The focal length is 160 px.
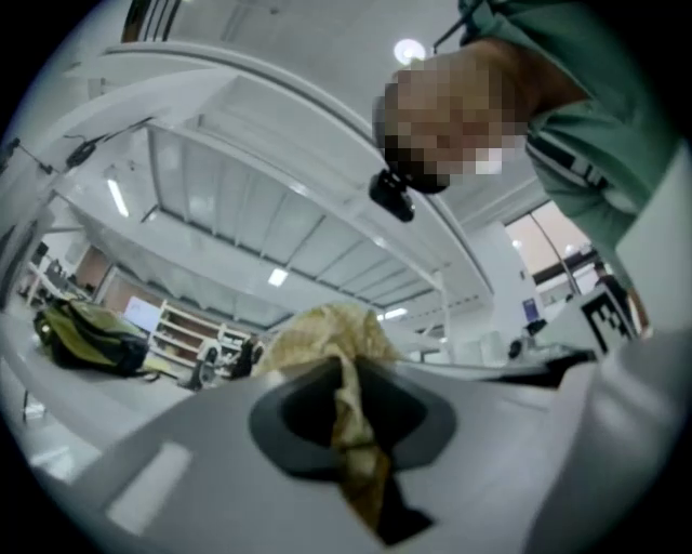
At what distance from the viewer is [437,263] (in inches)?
98.40

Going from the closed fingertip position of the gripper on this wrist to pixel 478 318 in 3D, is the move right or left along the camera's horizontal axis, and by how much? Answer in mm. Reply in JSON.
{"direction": "right", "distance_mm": 3130}

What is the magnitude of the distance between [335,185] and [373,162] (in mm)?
573

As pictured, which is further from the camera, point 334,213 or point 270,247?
point 270,247

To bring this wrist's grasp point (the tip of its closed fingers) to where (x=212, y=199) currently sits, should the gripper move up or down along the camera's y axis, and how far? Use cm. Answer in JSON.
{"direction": "up", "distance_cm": 43.9}

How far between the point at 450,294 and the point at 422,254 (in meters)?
1.61

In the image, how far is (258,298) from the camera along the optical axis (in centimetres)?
34.9

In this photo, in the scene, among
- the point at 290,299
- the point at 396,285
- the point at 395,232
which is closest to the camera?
the point at 290,299

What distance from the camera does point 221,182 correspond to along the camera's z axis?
1.760 ft

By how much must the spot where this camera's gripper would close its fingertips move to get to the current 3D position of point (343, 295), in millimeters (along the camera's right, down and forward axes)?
(-40, 86, 1190)

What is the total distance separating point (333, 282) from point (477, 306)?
3.89m

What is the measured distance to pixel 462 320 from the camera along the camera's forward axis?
3532mm

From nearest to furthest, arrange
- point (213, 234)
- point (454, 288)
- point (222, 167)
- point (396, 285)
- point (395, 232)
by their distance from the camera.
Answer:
1. point (222, 167)
2. point (213, 234)
3. point (396, 285)
4. point (395, 232)
5. point (454, 288)

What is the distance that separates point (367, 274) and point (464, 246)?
6.532 ft

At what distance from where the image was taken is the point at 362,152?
1051mm

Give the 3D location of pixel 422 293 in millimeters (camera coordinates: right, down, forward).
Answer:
(595, 120, 1218)

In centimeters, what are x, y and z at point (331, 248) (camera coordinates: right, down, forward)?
(-8.7, -16.7, 87.7)

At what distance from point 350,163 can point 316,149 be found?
1.105ft

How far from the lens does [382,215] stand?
1861 millimetres

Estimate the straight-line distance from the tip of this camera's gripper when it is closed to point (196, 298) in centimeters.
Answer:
79.1

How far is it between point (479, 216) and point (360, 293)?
451.8cm

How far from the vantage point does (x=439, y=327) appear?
162.88 inches

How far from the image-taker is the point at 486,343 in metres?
2.68

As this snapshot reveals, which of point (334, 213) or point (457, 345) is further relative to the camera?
point (457, 345)

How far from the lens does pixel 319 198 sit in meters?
0.61

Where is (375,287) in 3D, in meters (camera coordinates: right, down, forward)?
(0.213, 0.065, 1.201)

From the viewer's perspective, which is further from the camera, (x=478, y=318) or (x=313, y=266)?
(x=478, y=318)
